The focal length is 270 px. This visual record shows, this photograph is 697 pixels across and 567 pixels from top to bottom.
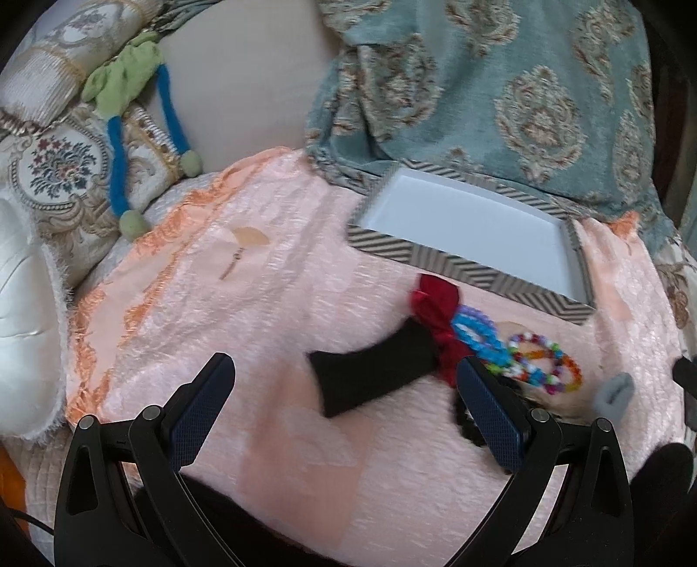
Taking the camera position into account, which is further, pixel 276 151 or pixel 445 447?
pixel 276 151

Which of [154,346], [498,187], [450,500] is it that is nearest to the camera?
[450,500]

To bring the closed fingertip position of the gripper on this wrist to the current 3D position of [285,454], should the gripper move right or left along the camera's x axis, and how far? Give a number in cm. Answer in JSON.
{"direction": "left", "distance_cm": 4.7}

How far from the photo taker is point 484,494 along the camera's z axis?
14.3cm

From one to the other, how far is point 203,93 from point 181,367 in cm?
66.0

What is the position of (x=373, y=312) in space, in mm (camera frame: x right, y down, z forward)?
(28, 27, 267)

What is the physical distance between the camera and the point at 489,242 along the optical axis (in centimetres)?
33.8

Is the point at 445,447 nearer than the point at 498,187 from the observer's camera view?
Yes

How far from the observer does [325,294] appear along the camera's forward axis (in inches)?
11.00

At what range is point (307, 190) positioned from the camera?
0.440 m

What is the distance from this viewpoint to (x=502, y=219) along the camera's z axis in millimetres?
373

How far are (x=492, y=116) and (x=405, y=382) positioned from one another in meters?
0.489

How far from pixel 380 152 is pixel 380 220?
0.639 ft

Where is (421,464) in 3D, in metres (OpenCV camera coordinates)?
(0.058, 0.137, 0.168)

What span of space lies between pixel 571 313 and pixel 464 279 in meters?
0.149

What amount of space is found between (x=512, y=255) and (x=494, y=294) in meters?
0.087

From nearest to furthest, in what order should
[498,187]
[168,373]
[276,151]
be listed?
[168,373]
[498,187]
[276,151]

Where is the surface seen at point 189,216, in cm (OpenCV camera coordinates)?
(-26.5, -11.8, 39.2)

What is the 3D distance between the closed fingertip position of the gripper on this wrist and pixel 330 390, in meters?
0.078

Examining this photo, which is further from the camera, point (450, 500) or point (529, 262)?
point (529, 262)

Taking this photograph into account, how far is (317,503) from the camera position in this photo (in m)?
0.153

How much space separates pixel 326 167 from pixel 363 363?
1.251 feet

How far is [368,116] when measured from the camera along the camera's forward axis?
0.414 meters

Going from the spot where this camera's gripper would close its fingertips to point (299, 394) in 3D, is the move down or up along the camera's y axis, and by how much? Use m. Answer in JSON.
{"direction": "down", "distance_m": 0.056}

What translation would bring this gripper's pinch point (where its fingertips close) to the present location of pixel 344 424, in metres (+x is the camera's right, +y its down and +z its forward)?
(0.000, 0.075, 0.063)

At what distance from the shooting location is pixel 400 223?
0.366m

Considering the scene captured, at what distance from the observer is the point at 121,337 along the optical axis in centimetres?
25.0
